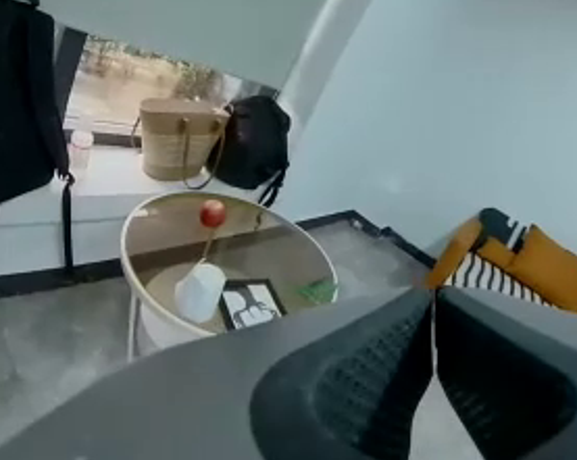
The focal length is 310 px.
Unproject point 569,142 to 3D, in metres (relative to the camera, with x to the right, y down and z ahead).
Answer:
(1.755, -0.475, 1.420)

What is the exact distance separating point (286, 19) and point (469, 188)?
160.9cm

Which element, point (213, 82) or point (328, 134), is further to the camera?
point (328, 134)

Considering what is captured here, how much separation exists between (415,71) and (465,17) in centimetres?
62.6

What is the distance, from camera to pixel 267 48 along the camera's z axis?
1.29 m

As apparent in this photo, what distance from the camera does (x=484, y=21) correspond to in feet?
5.17

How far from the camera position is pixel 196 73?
1292mm

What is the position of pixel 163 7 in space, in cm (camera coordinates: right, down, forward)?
(-47.4, -67.7, 93.6)

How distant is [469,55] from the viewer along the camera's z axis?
170.7cm

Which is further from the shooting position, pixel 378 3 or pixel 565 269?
pixel 565 269

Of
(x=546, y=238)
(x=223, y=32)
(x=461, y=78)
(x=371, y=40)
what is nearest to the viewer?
(x=223, y=32)

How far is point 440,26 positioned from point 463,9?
0.34m

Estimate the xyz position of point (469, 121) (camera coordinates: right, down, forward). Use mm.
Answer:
(1205, -713, 1824)

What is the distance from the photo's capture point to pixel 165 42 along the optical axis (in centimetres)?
103.3

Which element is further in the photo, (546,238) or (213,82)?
(546,238)

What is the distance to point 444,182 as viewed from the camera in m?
2.04

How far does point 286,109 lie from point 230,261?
2.896 feet

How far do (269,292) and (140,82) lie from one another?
3.031 ft

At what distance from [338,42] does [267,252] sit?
97.0cm

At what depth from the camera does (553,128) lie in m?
1.47

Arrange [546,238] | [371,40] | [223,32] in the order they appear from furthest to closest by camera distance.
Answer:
[546,238]
[371,40]
[223,32]

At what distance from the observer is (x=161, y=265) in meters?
0.85

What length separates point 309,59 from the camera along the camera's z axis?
4.584ft
